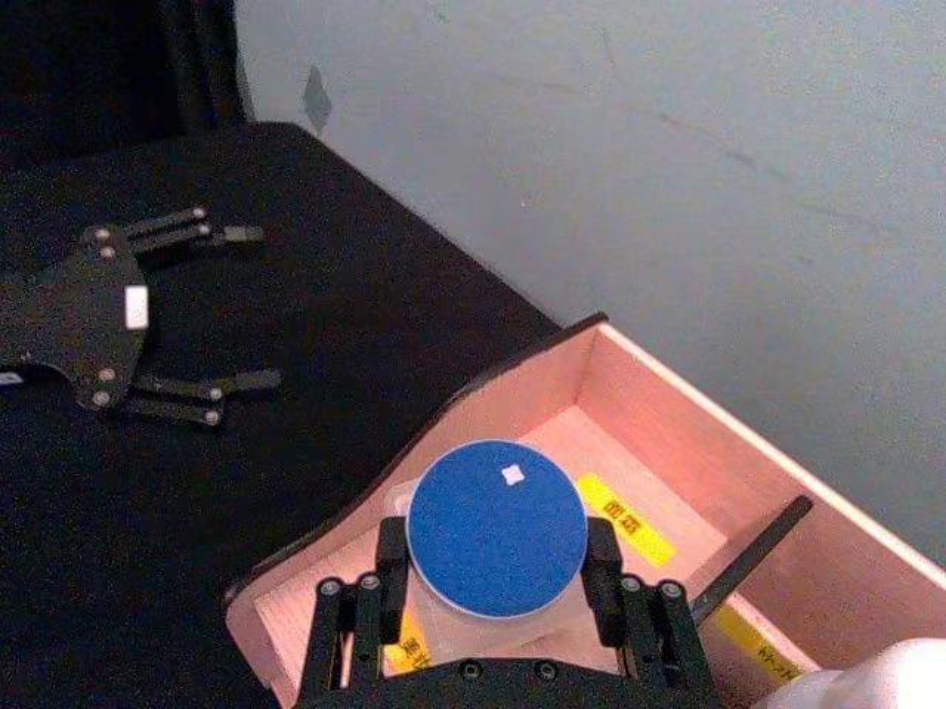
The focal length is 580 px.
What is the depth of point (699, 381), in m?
0.387
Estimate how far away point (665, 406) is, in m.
0.246
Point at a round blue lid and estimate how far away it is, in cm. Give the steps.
Pixel: (495, 526)
Opposite edges: (433, 465), (561, 593)
Span in pixels = sqrt((561 - 433)^2 + (593 - 465)^2) = 181 px
Actual span ≈ 4.6 cm
Distance = focal length * actual span / span in pixels = 580 * 4.6 / 181 = 14.7 cm
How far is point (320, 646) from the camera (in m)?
0.120
